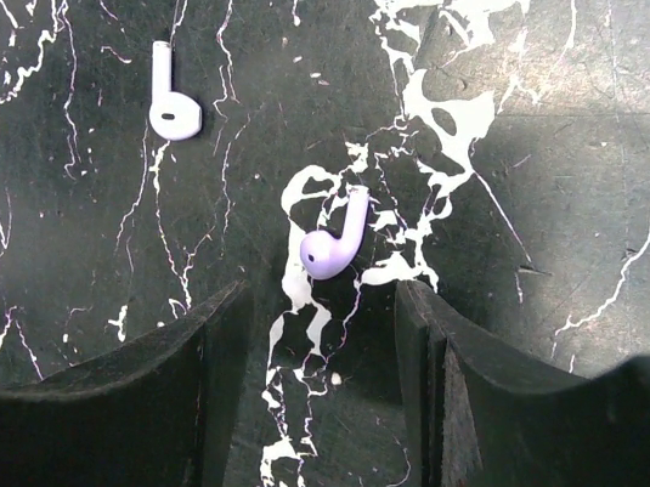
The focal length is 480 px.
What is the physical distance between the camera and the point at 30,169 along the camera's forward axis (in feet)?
0.641

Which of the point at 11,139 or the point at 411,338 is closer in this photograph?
the point at 411,338

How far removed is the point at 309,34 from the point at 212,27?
0.114 feet

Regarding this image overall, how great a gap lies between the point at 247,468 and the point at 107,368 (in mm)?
130

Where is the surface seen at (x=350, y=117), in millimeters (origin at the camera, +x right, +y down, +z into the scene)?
(8, -40, 149)

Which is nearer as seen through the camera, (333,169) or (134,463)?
(134,463)

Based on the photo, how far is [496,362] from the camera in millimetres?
80

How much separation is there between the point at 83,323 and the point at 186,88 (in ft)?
0.354

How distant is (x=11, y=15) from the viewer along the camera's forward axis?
0.603 ft

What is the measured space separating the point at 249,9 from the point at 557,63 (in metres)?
0.096

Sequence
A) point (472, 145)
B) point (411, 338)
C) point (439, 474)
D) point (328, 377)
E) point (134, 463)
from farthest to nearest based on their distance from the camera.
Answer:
point (328, 377) > point (472, 145) > point (411, 338) > point (439, 474) > point (134, 463)

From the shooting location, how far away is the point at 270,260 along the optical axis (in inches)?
6.64

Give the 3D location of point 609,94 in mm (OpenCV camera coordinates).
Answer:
(77, -41, 125)

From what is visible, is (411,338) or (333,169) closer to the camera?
(411,338)

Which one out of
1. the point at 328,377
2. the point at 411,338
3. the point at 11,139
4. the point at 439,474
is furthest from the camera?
the point at 11,139

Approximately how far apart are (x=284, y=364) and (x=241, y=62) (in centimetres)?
10.6

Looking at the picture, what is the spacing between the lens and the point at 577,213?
133mm

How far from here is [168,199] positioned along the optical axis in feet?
0.582

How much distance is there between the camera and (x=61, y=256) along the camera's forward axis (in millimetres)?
199

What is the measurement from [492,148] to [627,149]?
0.036 meters

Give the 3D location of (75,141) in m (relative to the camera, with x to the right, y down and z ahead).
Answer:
(-0.095, -0.039, 0.186)

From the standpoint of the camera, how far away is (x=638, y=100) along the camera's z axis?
4.83 inches

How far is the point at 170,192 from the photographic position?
0.176 m
